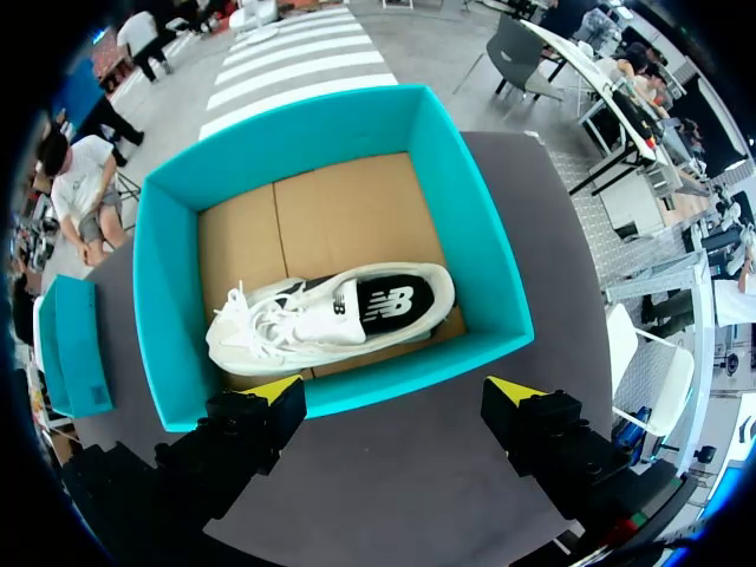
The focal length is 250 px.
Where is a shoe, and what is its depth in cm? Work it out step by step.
Position in the image: (298, 324)
Edges: (325, 278), (336, 360)
Size in the image = √((336 − 325)² + (360 − 278)²) = 83 px
Actual size ≈ 7.2 cm
Depth = focal length × actual size ÷ size in the image = 250 × 7.2 ÷ 83 = 21.7 cm
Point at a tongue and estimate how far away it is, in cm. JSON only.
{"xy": [328, 321], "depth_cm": 20.3}
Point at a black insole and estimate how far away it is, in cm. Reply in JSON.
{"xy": [392, 301], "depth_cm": 27.2}
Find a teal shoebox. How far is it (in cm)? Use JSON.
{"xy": [352, 124], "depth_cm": 25.5}
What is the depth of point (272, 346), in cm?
21.1
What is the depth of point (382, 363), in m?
0.289
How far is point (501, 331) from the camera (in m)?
0.234
